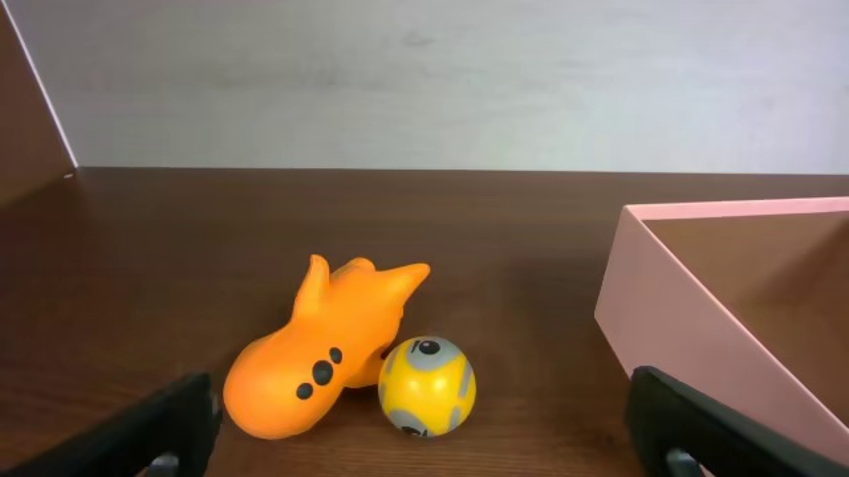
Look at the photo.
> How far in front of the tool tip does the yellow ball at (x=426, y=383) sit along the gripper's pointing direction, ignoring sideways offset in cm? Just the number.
10.5
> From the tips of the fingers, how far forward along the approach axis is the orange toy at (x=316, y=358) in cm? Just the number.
12.2
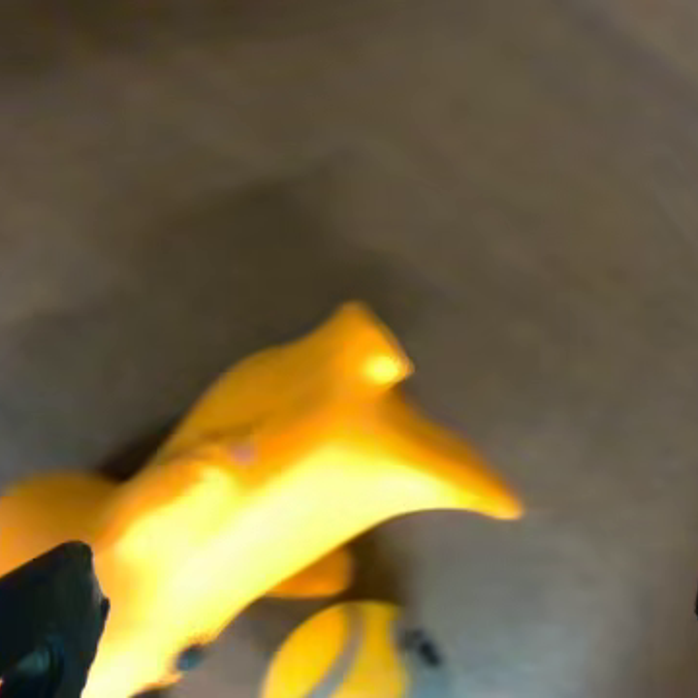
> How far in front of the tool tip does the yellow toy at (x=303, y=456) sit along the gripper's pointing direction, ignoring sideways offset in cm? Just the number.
6.0
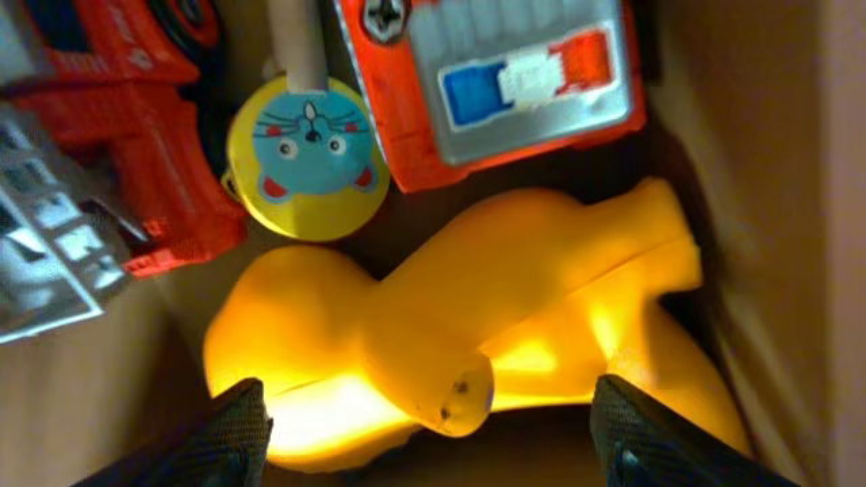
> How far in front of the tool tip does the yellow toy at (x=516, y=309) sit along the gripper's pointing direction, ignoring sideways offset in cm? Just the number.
1.1
